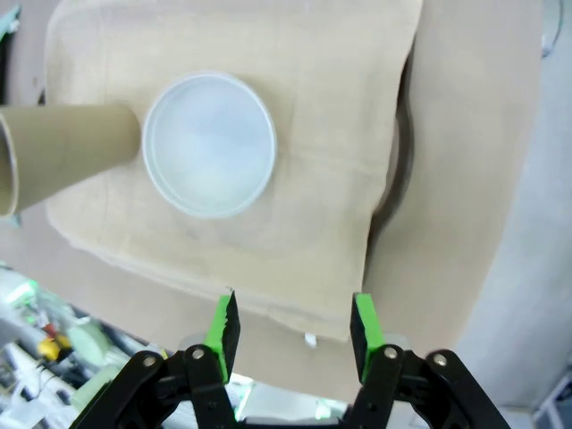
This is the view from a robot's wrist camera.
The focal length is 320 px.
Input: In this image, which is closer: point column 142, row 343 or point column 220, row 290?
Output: That would be point column 220, row 290.
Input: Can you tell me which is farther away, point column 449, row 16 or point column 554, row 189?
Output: Point column 554, row 189 sits farther back.
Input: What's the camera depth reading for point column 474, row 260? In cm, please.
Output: Estimated at 27.5 centimeters.
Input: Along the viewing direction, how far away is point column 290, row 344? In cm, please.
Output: Somewhere near 35.7 centimeters.
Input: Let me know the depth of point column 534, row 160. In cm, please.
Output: Point column 534, row 160 sits about 96.2 centimeters away.
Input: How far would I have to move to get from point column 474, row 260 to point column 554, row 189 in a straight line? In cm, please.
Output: The distance is about 112.6 centimeters.
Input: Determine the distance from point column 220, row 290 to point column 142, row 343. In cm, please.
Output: About 42.2 centimeters apart.
